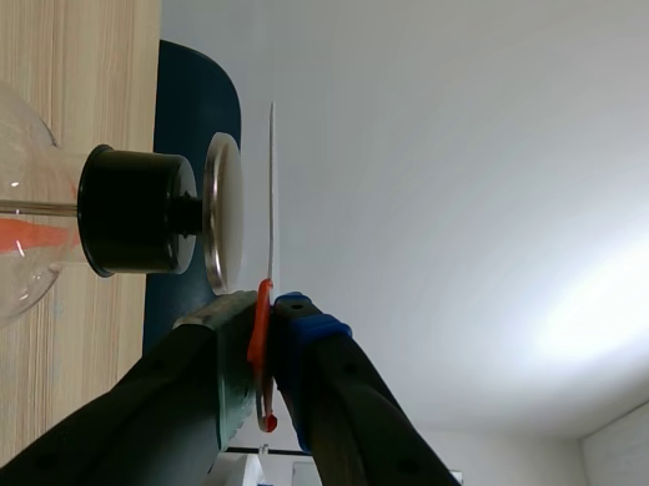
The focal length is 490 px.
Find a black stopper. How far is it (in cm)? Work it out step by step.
Location: (139, 208)
Edges: (78, 210), (201, 210)
Size in the image = 201 − 78 = 123 px
True size ≈ 3.5 cm
Distance = focal length × true size ÷ size in the image = 490 × 3.5 ÷ 123 = 13.9 cm
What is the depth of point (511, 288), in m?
1.514
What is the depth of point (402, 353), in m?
1.896
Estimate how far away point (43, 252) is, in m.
0.143
